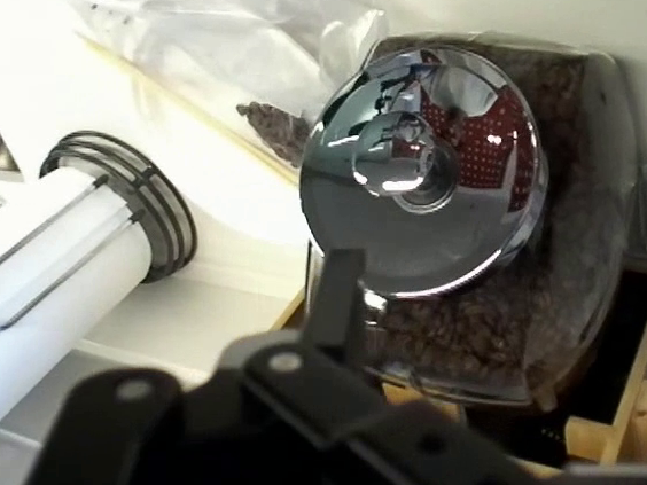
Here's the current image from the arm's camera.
Estimate the lid at (426, 161)'s real width, not how big it looks in the image. Tell me briefly.
Roughly 12.3 cm.
